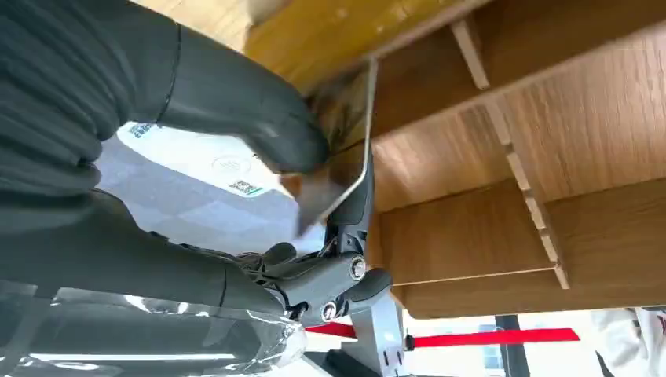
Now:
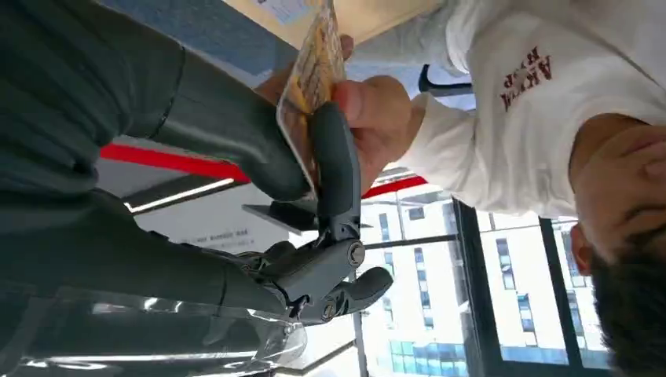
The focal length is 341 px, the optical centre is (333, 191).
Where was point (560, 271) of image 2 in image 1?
out of view
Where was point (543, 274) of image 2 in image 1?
out of view
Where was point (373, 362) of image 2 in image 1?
out of view
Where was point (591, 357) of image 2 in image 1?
out of view
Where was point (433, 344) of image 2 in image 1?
out of view
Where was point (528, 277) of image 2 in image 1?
out of view
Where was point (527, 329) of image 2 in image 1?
out of view
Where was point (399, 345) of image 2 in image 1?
out of view
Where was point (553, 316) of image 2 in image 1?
out of view
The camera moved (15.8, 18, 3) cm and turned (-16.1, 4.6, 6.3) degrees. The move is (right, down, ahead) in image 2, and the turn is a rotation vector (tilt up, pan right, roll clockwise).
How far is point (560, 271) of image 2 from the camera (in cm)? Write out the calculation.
Same point in image 1: out of view, so can't triangulate
Estimated depth ≈ 275.8 cm
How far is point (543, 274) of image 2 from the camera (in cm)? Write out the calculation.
Same point in image 1: out of view, so can't triangulate
Estimated depth ≈ 283.8 cm
